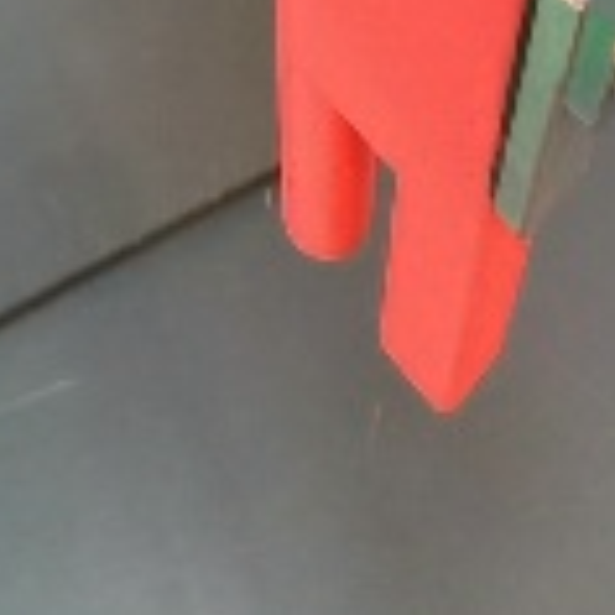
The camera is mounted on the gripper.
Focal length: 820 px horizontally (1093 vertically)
[request] How much distance separates the camera from the surface at (440, 39)? A rough figure will do.
[reply] around 13 cm
[request] How far is it from the surface at (169, 388) over to the surface at (23, 185)? A rough figure will do.
[reply] around 8 cm
[request] How far into the scene is the surface at (169, 388), counting from the camera? A rough figure will do.
[reply] around 31 cm
[request] Depth order question: does the surface at (179, 117) come after the surface at (304, 23) going away from the camera?
[reply] yes
[request] How far does the surface at (450, 357) lie from the point of view of this shot? A rough figure will do.
[reply] around 18 cm
